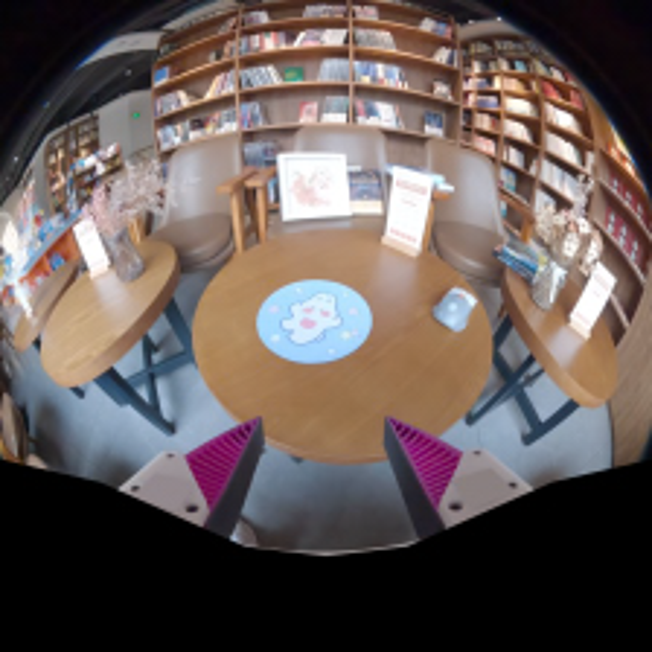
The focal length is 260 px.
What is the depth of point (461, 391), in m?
0.347
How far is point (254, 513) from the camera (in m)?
0.620
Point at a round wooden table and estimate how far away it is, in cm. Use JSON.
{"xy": [365, 394], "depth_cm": 34.9}
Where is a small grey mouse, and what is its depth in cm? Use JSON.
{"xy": [455, 307], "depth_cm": 42.5}
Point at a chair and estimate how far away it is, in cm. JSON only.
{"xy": [350, 146], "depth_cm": 95.6}
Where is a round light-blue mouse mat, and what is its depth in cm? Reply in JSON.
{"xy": [312, 318], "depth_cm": 44.8}
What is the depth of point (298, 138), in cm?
93.8
